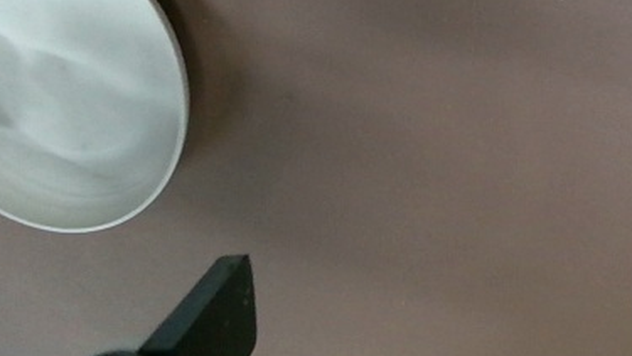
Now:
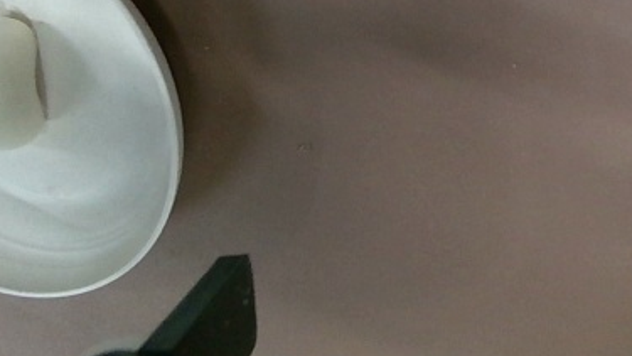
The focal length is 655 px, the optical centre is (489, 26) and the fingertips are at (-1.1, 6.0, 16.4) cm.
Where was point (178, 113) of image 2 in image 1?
[185, 76]
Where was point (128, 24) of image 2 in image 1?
[142, 4]
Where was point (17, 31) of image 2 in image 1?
[53, 15]
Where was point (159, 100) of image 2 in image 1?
[169, 66]
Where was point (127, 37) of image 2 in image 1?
[141, 15]
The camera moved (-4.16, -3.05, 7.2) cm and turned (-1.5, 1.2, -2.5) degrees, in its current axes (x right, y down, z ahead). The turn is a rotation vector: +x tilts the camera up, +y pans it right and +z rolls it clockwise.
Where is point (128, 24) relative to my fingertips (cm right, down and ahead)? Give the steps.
Same point in image 1: (142, 4)
Lens distortion: small
Without the rotation = (142, 4) rotated by (1.5, -1.2, 2.5) degrees = (125, -29)
Disparity in y = -29 - 24 = -53 px
Pixels from centre = -29 - 26 = -55 px
Depth = (focal length * move down - pixels from centre * move ahead) / disparity = (655 * (-3.05) - (-55) * 7.2) / (-53) = (-1997.75 - (-396)) / (-53) = -1601.75 / (-53) = 30.2 cm
Right of the camera ≈ -16.8 cm
Down from the camera ≈ -0.1 cm
From the fingertips = (right, down, depth) - fingertips = (-16.8, -0.1, 30.2) - (-1.1, 6.0, 16.4) = (-15.7, -6.1, 13.8) cm
Would the fingertips close on that exact spot? no
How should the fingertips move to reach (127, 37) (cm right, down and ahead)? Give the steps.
Same point in image 1: (141, 15)
Lens distortion: small
Without the rotation = (141, 15) rotated by (1.5, -1.2, 2.5) degrees = (124, -18)
Disparity in y = -18 - 37 = -55 px
Pixels from centre = -18 - 26 = -44 px
Depth = (focal length * move down - pixels from centre * move ahead) / disparity = (655 * (-3.05) - (-44) * 7.2) / (-55) = (-1997.75 - (-316.8)) / (-55) = -1680.95 / (-55) = 30.6 cm
Right of the camera ≈ -17.2 cm
Down from the camera ≈ 0.5 cm
From the fingertips = (right, down, depth) - fingertips = (-17.2, 0.5, 30.6) - (-1.1, 6.0, 16.4) = (-16.1, -5.5, 14.2) cm
Would the fingertips close on that exact spot? no
